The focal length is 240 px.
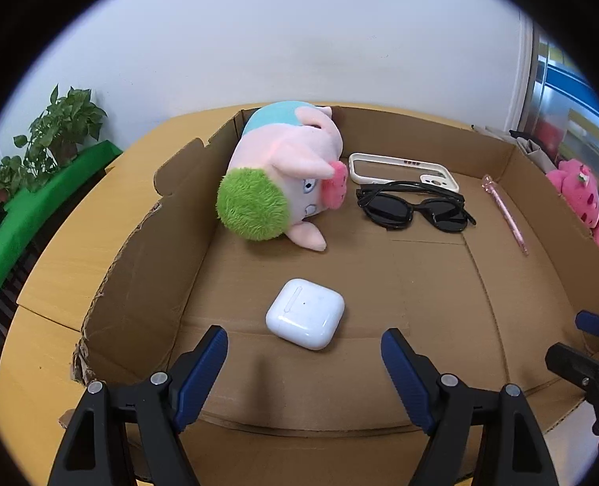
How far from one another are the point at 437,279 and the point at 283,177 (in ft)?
0.490

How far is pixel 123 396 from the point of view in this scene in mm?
54

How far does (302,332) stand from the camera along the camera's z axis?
12.6 centimetres

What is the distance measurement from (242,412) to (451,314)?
16.4cm

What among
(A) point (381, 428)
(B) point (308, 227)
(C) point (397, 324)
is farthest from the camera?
(B) point (308, 227)

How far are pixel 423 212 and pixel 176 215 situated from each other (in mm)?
234

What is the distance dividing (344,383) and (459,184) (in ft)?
1.045

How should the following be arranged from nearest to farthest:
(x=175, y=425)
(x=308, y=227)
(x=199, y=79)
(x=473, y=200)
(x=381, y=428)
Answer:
(x=175, y=425), (x=381, y=428), (x=308, y=227), (x=473, y=200), (x=199, y=79)

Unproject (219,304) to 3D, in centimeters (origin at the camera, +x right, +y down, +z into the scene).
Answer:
(-6.0, 4.5, 16.7)

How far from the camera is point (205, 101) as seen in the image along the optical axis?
0.639 metres

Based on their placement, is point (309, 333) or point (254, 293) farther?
point (254, 293)

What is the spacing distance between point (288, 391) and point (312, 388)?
14 mm

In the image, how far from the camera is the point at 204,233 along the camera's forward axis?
0.198 m

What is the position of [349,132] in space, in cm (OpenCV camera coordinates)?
(6.8, -15.3, 30.3)

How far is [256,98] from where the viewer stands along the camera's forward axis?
25.82 inches

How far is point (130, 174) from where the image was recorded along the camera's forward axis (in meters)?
0.354

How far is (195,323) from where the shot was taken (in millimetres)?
155

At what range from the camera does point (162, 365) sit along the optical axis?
12.4 centimetres

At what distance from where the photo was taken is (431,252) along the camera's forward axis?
0.201 m

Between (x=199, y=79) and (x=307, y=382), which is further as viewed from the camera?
(x=199, y=79)

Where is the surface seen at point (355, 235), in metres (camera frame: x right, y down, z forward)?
(0.051, -0.007, 0.217)

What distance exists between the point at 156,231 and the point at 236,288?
0.075 m

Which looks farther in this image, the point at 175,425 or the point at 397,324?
the point at 397,324
